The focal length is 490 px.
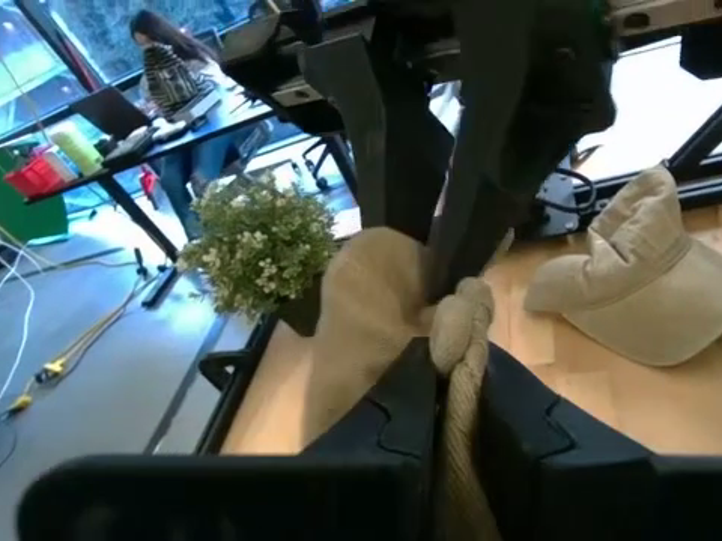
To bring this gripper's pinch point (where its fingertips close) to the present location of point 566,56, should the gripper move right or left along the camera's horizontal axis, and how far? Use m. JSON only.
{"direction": "right", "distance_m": 0.030}

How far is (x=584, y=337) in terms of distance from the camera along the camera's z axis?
1.540 ft

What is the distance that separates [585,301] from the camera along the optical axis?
0.467 m

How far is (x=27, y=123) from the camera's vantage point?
3477 millimetres

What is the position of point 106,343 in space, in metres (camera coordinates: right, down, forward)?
(-1.389, 0.401, 2.782)

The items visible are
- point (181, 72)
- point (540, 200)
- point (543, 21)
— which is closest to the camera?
point (543, 21)

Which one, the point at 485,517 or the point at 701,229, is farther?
the point at 701,229

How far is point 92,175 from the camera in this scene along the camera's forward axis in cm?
225.3

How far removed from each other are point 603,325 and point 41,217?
13.281 feet

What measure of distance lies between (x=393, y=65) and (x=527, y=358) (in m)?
0.400

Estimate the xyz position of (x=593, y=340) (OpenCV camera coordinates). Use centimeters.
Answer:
(23.0, 6.9, 46.2)

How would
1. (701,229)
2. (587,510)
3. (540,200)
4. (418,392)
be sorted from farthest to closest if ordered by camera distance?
1. (540,200)
2. (701,229)
3. (418,392)
4. (587,510)

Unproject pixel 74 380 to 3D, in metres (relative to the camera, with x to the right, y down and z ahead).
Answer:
(-1.473, 0.572, 2.630)

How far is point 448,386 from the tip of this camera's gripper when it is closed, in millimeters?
21

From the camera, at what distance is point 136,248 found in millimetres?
3316

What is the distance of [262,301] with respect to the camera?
0.561 metres

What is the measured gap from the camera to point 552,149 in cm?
12.8

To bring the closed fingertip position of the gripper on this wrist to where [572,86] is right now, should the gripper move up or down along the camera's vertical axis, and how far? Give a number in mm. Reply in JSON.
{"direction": "up", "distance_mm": 68}

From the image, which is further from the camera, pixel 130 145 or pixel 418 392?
pixel 130 145

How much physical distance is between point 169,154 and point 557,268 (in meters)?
2.067

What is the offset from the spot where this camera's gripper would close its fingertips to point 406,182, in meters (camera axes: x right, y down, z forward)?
(-0.006, -0.047, 0.038)

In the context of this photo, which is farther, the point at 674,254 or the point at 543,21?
the point at 674,254

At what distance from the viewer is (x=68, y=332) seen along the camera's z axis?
305.8cm

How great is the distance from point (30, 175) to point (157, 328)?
2.999 feet

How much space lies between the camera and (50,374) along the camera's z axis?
2.731 meters

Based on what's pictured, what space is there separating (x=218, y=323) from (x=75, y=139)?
1.019 metres

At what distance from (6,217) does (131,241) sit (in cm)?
89.7
